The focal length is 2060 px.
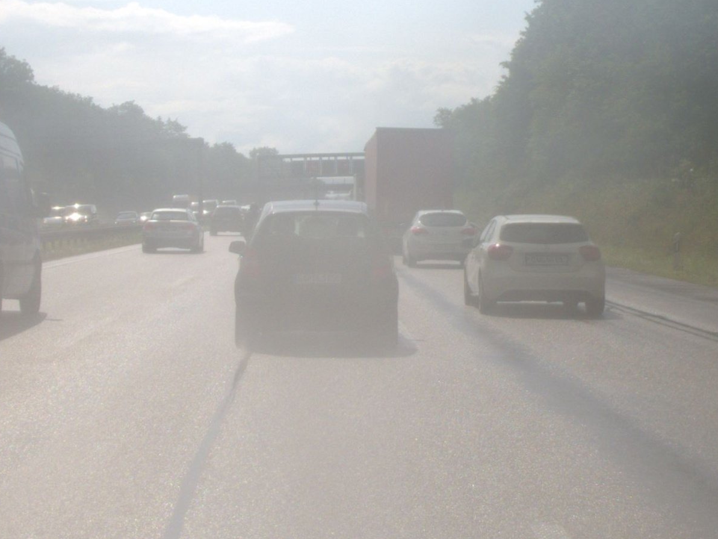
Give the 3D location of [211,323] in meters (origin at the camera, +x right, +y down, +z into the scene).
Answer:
(-1.85, 0.67, 25.90)

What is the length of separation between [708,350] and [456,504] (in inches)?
452

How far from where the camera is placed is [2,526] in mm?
9554

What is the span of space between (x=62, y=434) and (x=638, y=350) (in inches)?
375

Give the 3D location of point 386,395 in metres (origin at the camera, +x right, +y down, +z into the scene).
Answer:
(0.22, 0.98, 16.15)

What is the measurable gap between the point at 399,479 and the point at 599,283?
57.1 ft

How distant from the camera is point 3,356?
66.0ft

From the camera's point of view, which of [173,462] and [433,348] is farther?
[433,348]

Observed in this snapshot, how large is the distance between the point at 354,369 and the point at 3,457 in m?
7.07

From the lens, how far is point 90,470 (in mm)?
11678

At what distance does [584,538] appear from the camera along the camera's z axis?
958 cm

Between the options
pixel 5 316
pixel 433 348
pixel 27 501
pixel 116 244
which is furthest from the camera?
pixel 116 244

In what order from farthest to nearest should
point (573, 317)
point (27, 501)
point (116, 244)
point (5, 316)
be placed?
point (116, 244)
point (573, 317)
point (5, 316)
point (27, 501)

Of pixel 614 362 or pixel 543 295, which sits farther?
pixel 543 295

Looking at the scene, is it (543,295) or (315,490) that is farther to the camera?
(543,295)

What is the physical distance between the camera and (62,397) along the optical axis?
623 inches

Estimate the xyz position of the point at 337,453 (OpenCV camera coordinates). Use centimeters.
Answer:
(-13, 112, 1271)

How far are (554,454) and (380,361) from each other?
720 centimetres

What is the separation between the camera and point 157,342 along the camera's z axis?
22.2 meters

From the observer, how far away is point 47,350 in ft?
68.5

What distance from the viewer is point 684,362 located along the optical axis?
1984 centimetres

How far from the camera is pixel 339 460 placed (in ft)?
40.4

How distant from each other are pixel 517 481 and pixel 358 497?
3.67ft
